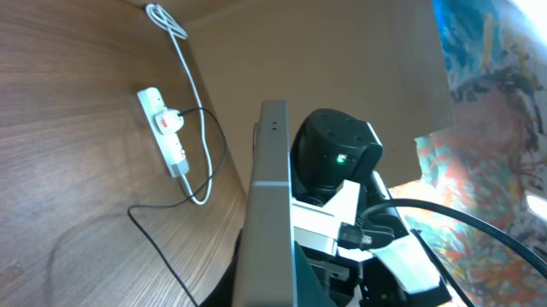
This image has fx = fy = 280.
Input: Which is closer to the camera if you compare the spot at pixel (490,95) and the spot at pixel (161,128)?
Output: The spot at pixel (161,128).
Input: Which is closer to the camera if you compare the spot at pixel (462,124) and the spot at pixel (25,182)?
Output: The spot at pixel (25,182).
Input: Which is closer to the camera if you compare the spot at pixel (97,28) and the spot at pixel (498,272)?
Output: The spot at pixel (97,28).
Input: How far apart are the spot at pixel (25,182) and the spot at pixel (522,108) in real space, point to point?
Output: About 3.05 m.
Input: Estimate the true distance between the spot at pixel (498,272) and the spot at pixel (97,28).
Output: About 3.51 m.
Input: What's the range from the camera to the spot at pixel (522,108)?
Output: About 2.24 m.
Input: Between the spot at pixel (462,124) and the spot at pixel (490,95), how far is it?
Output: About 0.30 m.
